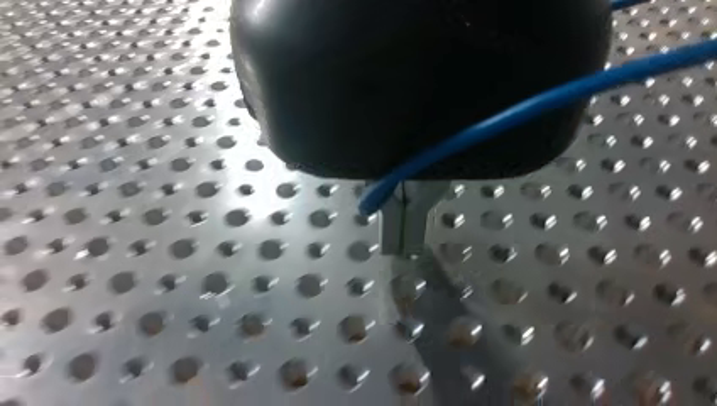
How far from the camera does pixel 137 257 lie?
16.5 centimetres

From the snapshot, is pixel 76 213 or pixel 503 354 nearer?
pixel 503 354

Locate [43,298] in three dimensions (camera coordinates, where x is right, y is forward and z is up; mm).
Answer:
(-97, 156, -24)

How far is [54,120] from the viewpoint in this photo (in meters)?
0.23

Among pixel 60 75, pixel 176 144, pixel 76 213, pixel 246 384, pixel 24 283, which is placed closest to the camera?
pixel 246 384

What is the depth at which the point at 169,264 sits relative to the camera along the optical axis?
0.16 metres

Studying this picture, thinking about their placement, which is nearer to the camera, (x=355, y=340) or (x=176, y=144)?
(x=355, y=340)

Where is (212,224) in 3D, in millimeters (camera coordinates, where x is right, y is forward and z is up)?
(-51, 174, -2)

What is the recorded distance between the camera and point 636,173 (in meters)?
0.18

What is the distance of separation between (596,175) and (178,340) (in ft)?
0.47

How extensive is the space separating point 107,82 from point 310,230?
0.492 ft

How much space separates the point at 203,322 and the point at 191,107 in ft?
0.38

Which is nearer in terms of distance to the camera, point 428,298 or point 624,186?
point 428,298

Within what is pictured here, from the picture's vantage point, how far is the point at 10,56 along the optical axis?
27.6 centimetres

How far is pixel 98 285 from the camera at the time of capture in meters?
0.16

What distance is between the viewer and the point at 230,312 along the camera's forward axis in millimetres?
147

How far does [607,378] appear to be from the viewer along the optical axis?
0.13 metres

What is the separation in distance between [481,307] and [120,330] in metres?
0.10

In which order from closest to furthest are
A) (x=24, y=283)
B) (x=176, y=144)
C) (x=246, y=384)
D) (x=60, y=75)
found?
1. (x=246, y=384)
2. (x=24, y=283)
3. (x=176, y=144)
4. (x=60, y=75)

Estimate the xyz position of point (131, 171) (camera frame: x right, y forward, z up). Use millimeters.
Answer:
(-89, 197, 18)

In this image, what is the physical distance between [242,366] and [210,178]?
8.2cm

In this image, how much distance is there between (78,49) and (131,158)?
0.12m

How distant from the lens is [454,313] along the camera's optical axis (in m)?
0.14
